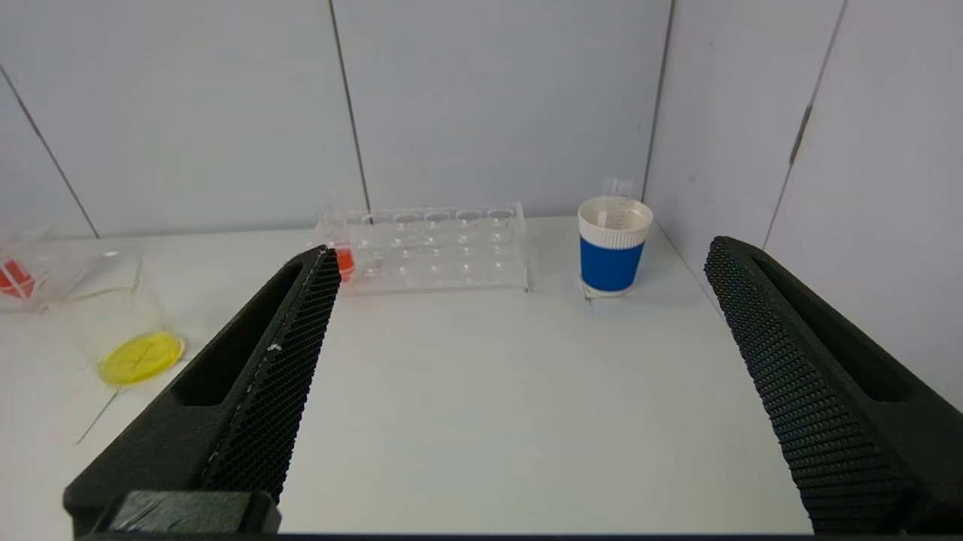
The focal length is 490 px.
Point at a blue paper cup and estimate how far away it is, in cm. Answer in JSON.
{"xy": [613, 243], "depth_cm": 49.0}
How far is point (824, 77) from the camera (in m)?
0.34
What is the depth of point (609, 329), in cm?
49.7
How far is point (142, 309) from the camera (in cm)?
43.9
